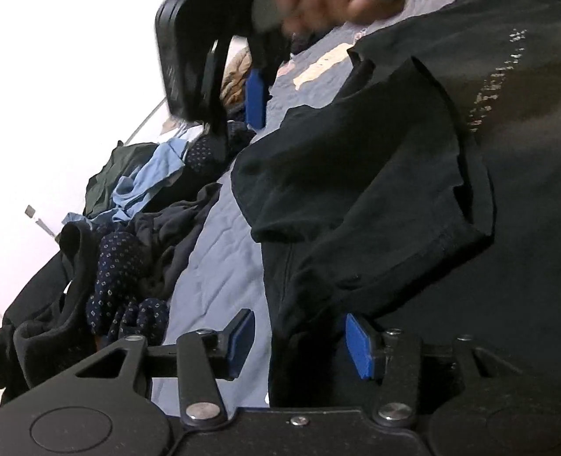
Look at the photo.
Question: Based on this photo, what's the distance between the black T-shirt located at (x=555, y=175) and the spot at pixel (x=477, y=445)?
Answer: 5.2in

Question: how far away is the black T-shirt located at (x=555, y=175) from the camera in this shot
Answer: 4.4in

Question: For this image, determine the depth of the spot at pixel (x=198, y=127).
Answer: 28.4in

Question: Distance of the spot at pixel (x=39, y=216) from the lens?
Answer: 61.1in

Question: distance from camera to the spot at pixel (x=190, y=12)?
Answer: 5.6in

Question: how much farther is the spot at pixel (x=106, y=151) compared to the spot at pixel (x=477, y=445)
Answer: 59.8in

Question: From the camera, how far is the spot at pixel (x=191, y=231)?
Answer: 19.1in

